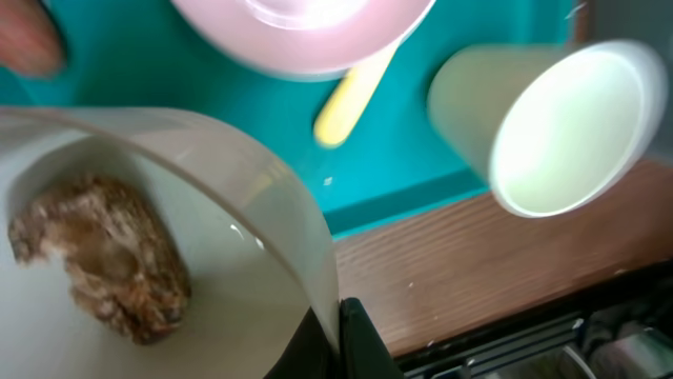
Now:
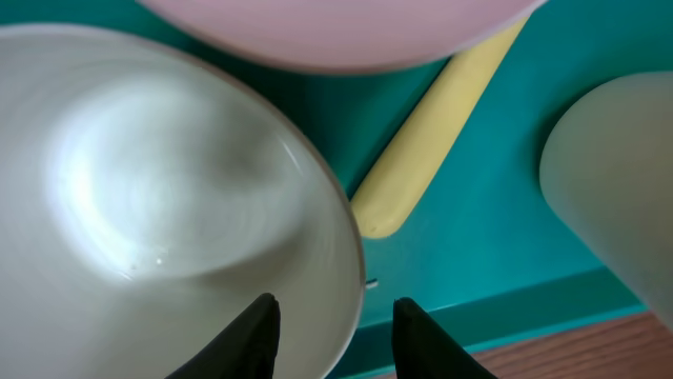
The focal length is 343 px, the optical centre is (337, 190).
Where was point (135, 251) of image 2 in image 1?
hidden
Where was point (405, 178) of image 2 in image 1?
[350, 105]
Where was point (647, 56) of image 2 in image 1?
[489, 35]
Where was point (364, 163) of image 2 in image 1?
[323, 96]
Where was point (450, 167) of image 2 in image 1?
[378, 101]
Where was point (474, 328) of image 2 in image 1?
[393, 212]
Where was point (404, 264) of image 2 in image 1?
[348, 168]
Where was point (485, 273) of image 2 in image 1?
[400, 175]
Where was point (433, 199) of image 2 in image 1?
[367, 122]
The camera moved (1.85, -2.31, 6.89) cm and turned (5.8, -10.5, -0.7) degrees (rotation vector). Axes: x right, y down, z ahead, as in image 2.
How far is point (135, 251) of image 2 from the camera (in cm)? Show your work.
In image 1: hidden, so can't triangulate
Depth by eye ≈ 12.7 cm
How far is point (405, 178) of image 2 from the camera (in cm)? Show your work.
In image 1: (350, 105)
Lens distortion: small
With the camera's turn undone = (350, 105) rotated by (-5.8, 10.5, 0.7) degrees = (414, 140)
Shift in y = 140 - 178 = -38 px
Pixels from centre = 140 - 190 = -50 px
Depth = (focal length × move down - pixels from centre × move ahead) / shift = (343 × (-2.31) - (-50) × 6.89) / (-38) = (-792.33 - (-344.5)) / (-38) = -447.83 / (-38) = 11.8 cm
